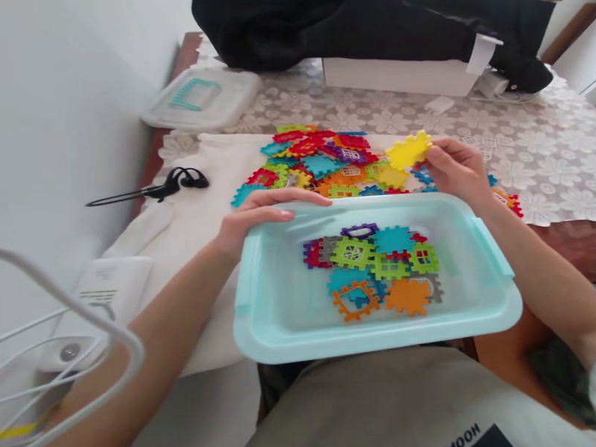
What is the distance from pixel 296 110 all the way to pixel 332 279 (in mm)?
450

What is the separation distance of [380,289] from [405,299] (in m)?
0.039

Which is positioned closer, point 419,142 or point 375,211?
point 419,142

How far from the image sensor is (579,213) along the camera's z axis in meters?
0.298

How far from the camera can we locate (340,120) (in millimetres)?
465

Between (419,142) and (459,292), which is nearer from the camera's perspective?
(419,142)

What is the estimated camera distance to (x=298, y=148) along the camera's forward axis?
1.265 feet

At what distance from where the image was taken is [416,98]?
1.517ft

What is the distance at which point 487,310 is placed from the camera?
18.7 cm

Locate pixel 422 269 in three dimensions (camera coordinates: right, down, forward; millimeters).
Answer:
(162, 81, 287)

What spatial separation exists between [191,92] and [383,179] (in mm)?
481

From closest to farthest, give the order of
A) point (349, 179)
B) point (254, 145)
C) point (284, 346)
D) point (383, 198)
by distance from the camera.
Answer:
point (284, 346) < point (383, 198) < point (349, 179) < point (254, 145)

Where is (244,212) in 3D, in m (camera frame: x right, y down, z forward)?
(-0.048, -0.015, 0.249)

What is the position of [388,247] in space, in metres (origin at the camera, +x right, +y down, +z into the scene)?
(0.118, 0.042, 0.295)

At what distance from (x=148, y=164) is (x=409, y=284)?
0.534 metres

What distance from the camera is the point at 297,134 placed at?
406 millimetres

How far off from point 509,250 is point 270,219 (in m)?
0.294

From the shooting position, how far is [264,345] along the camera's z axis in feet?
0.668

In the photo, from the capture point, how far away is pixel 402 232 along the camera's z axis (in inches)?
12.00

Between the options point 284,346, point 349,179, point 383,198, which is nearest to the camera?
point 284,346

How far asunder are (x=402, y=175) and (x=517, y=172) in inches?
9.28

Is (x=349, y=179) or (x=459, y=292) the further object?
(x=349, y=179)

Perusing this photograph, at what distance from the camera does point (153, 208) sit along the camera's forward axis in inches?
16.87
